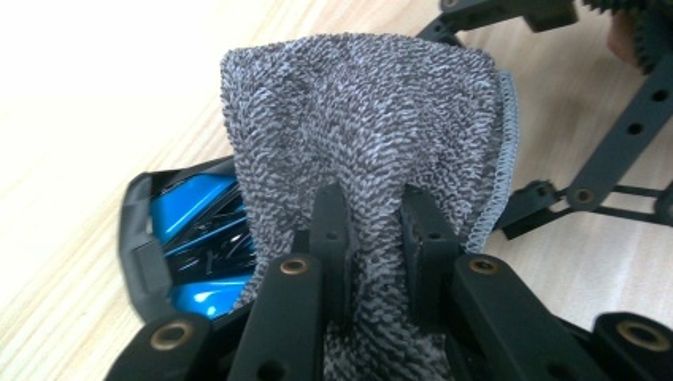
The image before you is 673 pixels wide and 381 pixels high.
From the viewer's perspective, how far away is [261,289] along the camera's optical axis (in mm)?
62

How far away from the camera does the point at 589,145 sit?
6.46 inches

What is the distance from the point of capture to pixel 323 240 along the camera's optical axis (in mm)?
71

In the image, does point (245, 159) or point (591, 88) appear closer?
point (245, 159)

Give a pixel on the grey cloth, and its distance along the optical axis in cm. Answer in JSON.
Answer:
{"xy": [373, 102], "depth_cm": 9.3}

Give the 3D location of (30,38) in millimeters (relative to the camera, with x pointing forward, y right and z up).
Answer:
(193, -172, 86)

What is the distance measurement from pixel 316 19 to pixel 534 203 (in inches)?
5.79

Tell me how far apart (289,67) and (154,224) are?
7.5 centimetres

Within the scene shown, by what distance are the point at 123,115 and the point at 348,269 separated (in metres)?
0.161

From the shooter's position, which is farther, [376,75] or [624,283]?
[624,283]

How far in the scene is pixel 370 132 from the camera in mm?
90

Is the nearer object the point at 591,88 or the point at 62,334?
the point at 62,334

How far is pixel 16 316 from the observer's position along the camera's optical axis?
147 millimetres

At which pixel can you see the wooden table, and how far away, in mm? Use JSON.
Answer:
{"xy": [96, 102], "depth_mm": 179}

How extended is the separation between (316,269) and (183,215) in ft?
0.271

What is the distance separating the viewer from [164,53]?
18.7cm

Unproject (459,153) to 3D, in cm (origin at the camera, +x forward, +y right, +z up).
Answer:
(9.5, 3.4, 1.0)

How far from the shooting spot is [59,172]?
0.167 meters

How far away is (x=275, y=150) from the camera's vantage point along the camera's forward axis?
10.2 cm
